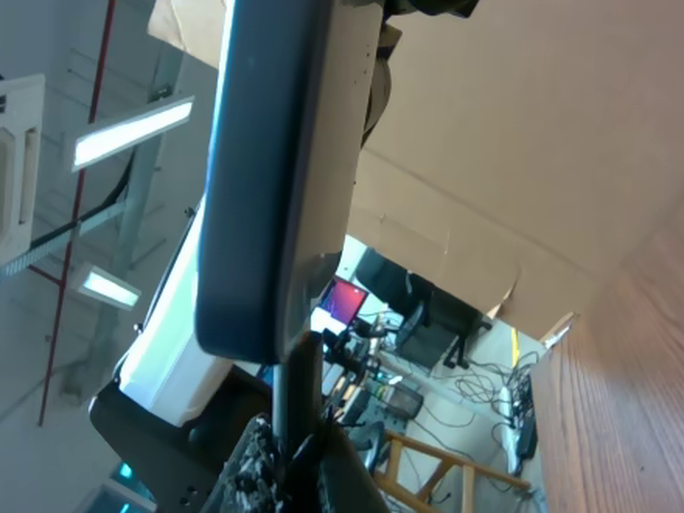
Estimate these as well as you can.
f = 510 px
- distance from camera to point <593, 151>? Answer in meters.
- Around 0.73 m.
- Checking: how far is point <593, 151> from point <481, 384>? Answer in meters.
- Around 2.79 m.
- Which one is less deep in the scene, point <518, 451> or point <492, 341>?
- Point <518, 451>.
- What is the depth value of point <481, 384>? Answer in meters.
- Around 3.29 m.
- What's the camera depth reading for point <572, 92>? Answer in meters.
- Around 0.70 m.
